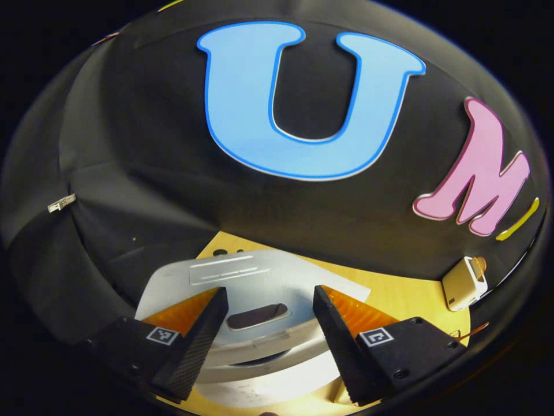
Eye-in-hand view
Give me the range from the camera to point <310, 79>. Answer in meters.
Around 0.192 meters.

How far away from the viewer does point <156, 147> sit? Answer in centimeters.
Somewhere near 32.9 centimeters.

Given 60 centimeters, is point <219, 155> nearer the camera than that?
yes

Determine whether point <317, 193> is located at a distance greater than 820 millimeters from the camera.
no

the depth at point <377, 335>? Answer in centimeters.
Approximately 6.0 centimeters.

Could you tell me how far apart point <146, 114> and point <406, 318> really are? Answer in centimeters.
They're about 91.7 centimeters apart.

